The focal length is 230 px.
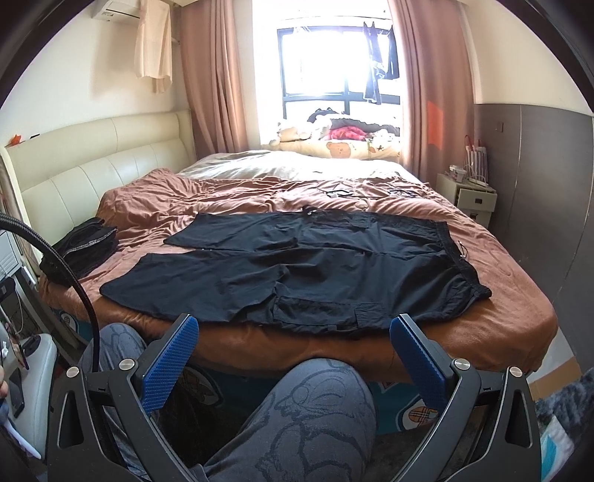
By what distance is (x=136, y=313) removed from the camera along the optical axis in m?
0.335

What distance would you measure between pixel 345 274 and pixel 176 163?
1693 mm

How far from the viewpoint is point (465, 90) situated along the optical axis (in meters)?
1.243

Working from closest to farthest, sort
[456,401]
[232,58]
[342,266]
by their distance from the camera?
1. [456,401]
2. [342,266]
3. [232,58]

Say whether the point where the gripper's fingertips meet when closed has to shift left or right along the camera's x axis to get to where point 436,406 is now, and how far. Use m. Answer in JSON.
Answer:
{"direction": "right", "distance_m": 0.058}

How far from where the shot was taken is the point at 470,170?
1.408 metres

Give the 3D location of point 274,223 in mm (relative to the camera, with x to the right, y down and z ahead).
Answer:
(-56, -82, 604)

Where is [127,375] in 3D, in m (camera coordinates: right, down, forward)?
(-0.065, 0.046, 0.064)

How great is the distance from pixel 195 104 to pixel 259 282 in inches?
69.73

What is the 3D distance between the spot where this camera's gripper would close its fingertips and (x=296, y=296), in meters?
0.227

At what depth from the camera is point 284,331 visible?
0.999 feet

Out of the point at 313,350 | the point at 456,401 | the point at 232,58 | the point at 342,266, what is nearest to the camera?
the point at 456,401

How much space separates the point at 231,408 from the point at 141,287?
0.314 meters

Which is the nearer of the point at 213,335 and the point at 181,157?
the point at 213,335

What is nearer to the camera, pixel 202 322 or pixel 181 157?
pixel 202 322

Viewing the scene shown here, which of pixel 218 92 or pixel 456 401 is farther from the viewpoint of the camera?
pixel 218 92

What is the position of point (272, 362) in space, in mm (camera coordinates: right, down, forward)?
(-31, 143, 293)

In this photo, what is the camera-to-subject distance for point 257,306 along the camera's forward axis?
336 mm

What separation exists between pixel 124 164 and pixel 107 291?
3.701 ft

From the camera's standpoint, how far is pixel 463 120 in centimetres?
136.7

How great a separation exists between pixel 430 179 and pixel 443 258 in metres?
1.629

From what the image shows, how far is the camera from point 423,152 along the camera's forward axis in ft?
5.018

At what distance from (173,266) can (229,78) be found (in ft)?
5.175

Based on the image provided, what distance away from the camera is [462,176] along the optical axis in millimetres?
1355

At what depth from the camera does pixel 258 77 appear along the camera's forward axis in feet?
4.605

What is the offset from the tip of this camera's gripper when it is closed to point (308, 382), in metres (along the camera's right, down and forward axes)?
(0.013, 0.107, 0.110)

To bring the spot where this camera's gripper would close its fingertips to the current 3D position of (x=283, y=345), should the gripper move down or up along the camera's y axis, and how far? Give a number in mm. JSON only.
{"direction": "down", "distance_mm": 82}
